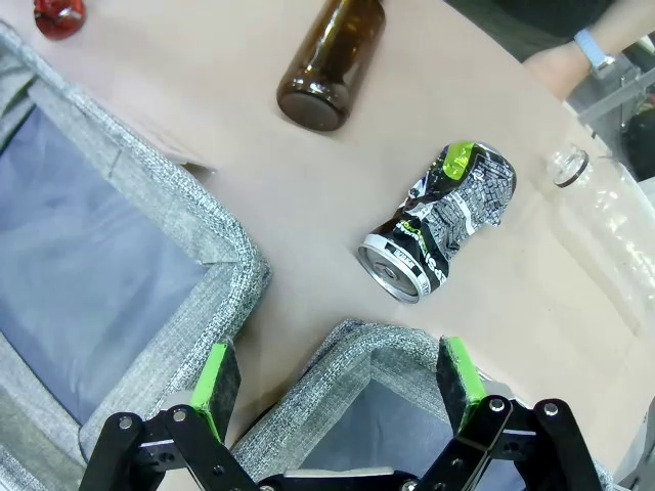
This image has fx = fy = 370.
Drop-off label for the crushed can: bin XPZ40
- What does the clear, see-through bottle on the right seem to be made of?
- It seems to be made of clear plastic.
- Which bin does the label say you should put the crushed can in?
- Bin XPZ40
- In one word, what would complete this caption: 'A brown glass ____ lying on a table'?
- Bottle
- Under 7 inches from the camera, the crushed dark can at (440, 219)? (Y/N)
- N
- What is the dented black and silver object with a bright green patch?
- A crushed drink can
